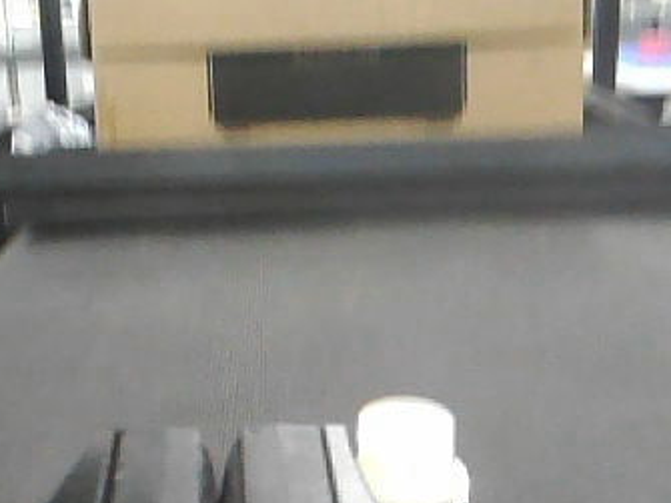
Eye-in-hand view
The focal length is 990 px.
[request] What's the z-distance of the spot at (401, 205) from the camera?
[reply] 92.2 cm
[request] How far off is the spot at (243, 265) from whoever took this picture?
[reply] 79.4 cm
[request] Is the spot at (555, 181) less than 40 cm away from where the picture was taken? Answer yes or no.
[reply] no
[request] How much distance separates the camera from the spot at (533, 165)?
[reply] 92.8 cm
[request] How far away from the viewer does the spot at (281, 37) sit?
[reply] 91.5 cm
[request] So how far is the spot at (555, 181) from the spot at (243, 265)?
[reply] 30.6 cm
